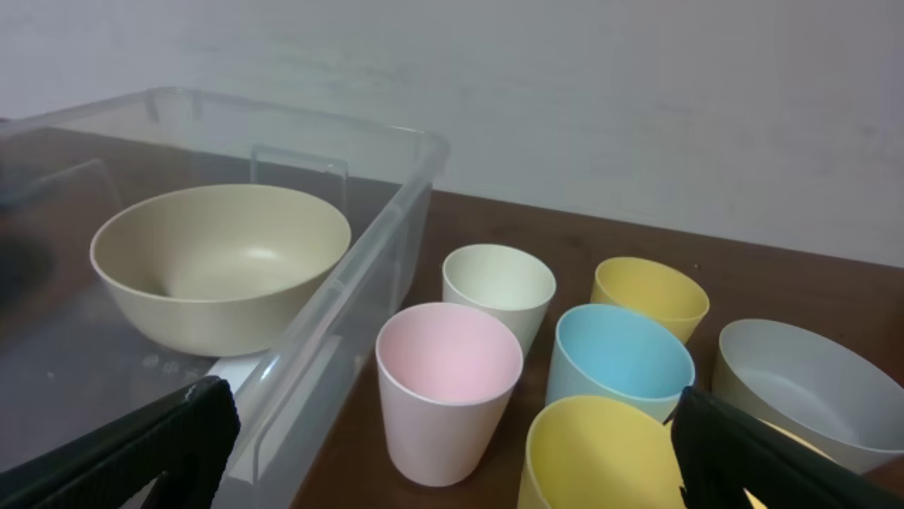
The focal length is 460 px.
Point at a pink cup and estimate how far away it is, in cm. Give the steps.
Pixel: (449, 359)
Endpoints: (397, 468), (470, 308)
Apparent size = √((470 − 397)² + (468 − 308)²) = 176 px
Actual size ≈ 10.0 cm
Distance from the camera = focal length × actual size / apparent size = 460 × 10.0 / 176 = 26.1 cm
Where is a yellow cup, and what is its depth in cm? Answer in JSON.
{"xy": [639, 284], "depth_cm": 35.1}
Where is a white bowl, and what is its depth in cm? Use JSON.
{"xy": [215, 256], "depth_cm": 37.7}
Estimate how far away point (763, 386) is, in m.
0.36
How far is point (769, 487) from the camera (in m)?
0.07
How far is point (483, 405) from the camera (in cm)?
21.3
